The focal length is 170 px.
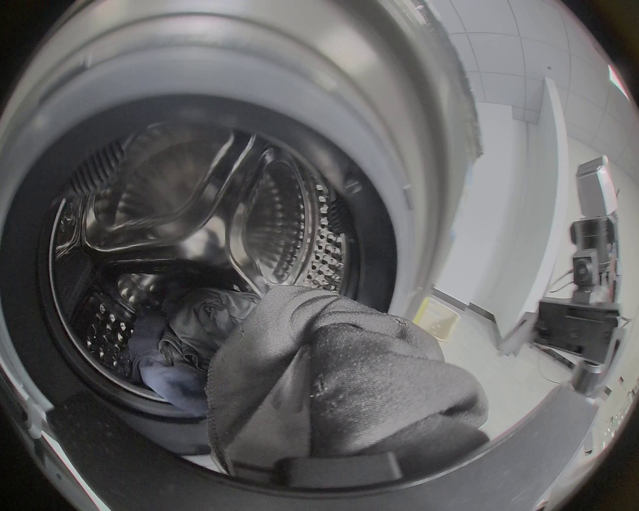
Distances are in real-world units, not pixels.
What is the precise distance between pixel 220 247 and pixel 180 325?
0.151m

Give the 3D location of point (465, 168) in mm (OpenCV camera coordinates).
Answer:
(187, -111, 164)

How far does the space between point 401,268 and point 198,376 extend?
279 millimetres

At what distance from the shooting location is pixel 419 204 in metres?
0.130

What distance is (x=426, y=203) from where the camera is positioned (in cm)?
13.6

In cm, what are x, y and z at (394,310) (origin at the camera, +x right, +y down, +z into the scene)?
(8.4, 6.0, 17.5)

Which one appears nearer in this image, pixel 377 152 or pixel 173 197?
pixel 377 152

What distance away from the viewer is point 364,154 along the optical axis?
72 millimetres

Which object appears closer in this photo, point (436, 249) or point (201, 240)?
point (436, 249)

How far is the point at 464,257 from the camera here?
5.595 ft

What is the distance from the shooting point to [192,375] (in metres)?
0.169

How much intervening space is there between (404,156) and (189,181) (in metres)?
0.305

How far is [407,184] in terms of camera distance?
10.8 cm

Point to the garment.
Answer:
[346, 373]

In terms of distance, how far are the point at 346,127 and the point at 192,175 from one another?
0.288 metres

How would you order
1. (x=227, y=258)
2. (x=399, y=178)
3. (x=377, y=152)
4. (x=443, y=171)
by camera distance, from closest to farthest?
(x=377, y=152) → (x=399, y=178) → (x=443, y=171) → (x=227, y=258)

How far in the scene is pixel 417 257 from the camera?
0.164 m

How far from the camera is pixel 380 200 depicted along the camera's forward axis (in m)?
0.097
